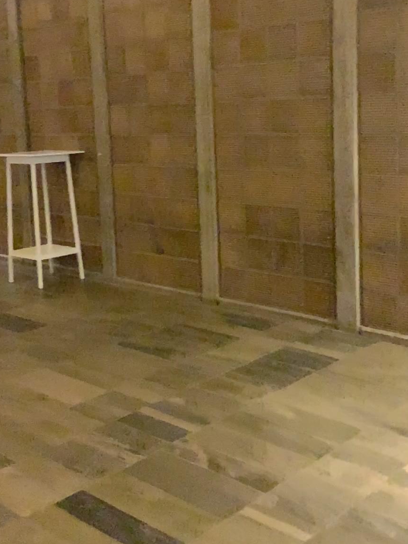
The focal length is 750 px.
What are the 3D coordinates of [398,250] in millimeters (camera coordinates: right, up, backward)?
(1216, 140, -4770)

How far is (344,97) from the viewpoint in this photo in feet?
15.7

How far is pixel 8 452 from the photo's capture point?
3476 millimetres

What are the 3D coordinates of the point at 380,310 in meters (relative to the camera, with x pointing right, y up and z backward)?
(1.14, -0.24, -4.95)

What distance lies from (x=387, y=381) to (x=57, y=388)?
1.80 m

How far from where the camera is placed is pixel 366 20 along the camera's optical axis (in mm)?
4588

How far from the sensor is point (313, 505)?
300 centimetres

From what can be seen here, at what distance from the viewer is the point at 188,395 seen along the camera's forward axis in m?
4.09

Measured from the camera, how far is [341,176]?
4.91 meters

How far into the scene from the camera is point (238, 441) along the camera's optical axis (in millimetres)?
3553

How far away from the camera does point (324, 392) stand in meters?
4.10

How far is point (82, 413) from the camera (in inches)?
153

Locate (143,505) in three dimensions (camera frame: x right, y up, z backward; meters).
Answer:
(-0.24, -0.90, -3.02)
